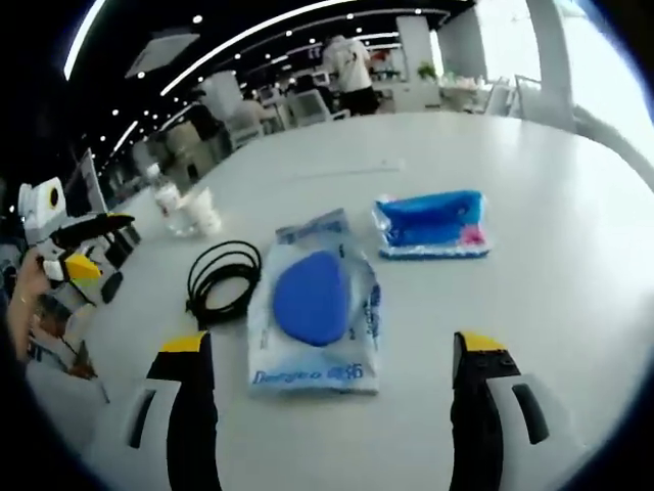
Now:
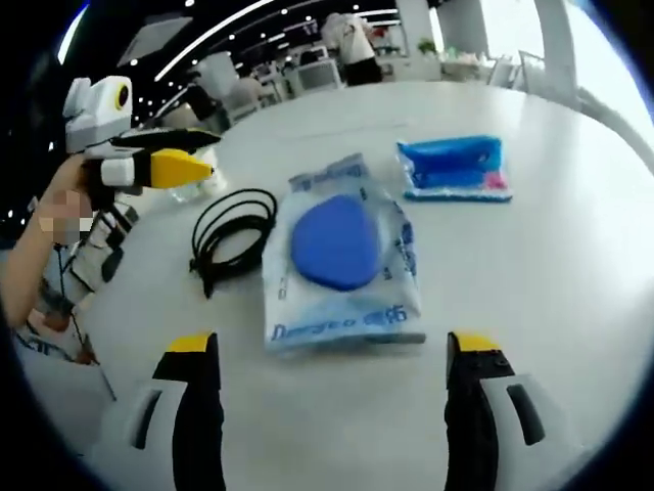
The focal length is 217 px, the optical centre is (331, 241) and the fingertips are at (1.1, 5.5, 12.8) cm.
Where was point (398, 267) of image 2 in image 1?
[361, 329]
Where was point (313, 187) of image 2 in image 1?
[296, 241]
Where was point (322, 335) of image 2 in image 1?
[292, 384]
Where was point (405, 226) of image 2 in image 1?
[374, 288]
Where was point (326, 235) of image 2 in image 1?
[303, 293]
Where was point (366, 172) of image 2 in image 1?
[346, 227]
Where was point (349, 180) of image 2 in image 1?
[331, 235]
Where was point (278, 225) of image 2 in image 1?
[263, 279]
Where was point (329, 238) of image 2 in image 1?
[306, 297]
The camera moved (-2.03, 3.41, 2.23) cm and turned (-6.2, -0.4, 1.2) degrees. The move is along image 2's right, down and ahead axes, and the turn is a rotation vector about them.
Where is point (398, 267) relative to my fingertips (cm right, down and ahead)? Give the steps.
Match in image 1: (361, 329)
Lens distortion: too large to triangulate
Estimated depth ≈ 15.1 cm
Right of the camera ≈ 4.8 cm
Down from the camera ≈ 1.9 cm
Offset = (right, down, depth) - fingertips = (4.8, 1.9, 15.1) - (1.1, 5.5, 12.8) = (3.7, -3.6, 2.3) cm
Would the fingertips close on that exact spot? no
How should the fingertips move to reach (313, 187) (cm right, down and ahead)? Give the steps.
Match in image 1: (296, 241)
Lens distortion: small
With the camera's turn undone = (296, 241) rotated by (6.2, 0.4, -1.2) degrees = (297, 218)
Disparity in y = 218 - 187 = 31 px
Pixels from centre = 218 - 241 = -23 px
Depth = (focal length · move down - pixels from centre · move ahead) / disparity = (217 · 3.41 - (-23) · 2.23) / 31 = (739.97 - (-51.29)) / 31 = 791.26 / 31 = 25.5 cm
Right of the camera ≈ -2.2 cm
Down from the camera ≈ -6.5 cm
Offset = (right, down, depth) - fingertips = (-2.2, -6.5, 25.5) - (1.1, 5.5, 12.8) = (-3.3, -12.0, 12.7) cm
Would the fingertips close on that exact spot? no
